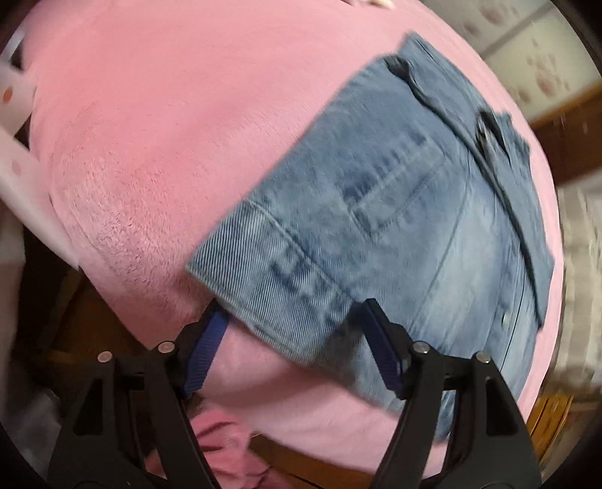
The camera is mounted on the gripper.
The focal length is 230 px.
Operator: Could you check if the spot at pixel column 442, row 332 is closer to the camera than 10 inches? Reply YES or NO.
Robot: YES.
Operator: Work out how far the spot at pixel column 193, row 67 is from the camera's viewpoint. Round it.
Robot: ~5 inches.
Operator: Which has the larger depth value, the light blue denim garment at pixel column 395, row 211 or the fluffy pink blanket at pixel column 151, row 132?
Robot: The light blue denim garment.
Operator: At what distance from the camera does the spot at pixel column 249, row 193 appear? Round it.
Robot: ~5 inches.
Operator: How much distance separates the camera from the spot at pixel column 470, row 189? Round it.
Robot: ~8 inches.
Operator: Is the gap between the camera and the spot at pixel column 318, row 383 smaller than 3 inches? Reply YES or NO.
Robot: NO.
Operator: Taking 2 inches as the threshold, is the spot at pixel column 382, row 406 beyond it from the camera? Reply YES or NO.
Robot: YES.
